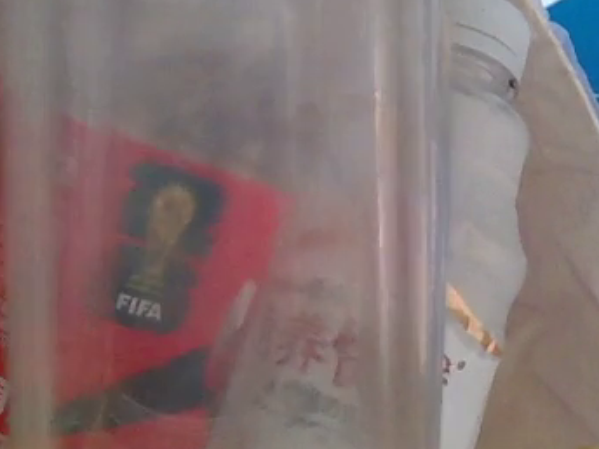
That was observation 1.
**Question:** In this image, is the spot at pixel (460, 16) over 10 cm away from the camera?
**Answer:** Yes

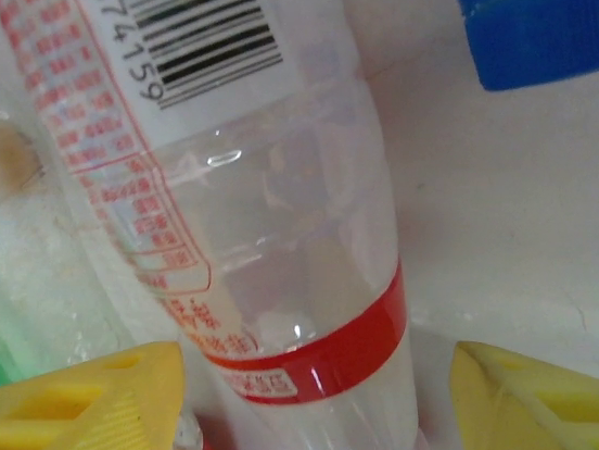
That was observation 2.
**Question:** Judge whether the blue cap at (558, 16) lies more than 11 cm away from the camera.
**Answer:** No

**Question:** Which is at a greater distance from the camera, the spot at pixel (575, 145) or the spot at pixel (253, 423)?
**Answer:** spot at pixel (253, 423)

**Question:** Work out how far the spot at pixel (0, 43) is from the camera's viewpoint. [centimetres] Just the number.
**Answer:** 11.7

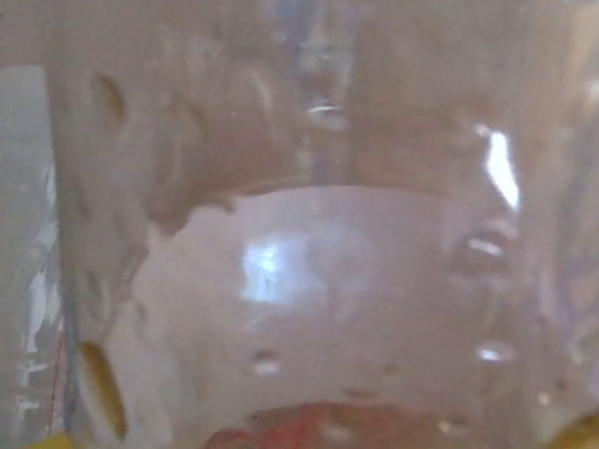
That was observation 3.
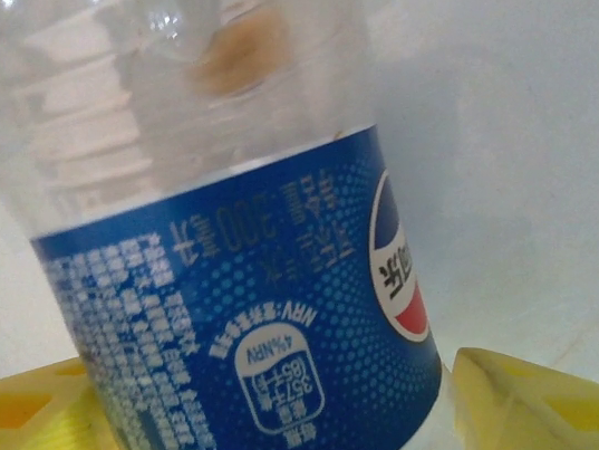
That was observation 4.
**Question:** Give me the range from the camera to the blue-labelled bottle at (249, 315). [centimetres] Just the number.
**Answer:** 5.4

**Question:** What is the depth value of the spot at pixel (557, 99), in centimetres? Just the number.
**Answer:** 9.1

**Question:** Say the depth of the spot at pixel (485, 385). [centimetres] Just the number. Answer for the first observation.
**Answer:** 16.2

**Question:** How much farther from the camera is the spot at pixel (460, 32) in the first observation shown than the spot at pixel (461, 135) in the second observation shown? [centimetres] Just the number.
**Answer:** 9.1

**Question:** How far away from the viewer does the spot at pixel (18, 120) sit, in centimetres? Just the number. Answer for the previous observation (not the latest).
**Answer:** 18.2

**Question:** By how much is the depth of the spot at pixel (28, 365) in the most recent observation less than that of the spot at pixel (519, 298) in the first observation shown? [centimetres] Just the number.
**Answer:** 8.2

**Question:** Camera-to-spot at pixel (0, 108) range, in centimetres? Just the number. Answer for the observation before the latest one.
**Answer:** 18.3

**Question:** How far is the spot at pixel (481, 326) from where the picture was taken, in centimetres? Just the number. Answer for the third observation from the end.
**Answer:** 11.3

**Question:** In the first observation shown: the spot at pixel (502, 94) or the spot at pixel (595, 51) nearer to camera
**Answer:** spot at pixel (502, 94)

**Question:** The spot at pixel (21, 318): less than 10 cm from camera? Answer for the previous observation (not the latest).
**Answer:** No

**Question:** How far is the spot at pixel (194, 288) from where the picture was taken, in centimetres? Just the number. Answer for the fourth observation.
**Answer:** 5.4

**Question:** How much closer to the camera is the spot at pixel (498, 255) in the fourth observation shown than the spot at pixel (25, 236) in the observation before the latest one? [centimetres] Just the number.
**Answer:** 7.6

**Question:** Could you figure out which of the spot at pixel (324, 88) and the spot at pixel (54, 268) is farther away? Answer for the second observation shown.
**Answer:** spot at pixel (54, 268)

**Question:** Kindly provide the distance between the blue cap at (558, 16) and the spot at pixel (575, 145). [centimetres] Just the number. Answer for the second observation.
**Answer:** 4.9

